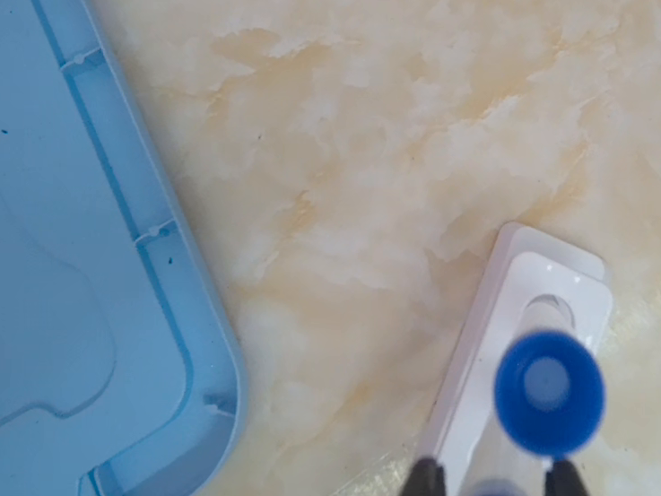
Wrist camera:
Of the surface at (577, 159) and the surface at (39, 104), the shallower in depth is the surface at (577, 159).
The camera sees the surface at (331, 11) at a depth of 261 mm.
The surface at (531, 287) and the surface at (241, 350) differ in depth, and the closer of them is the surface at (531, 287).
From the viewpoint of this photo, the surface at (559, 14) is 235 mm away.
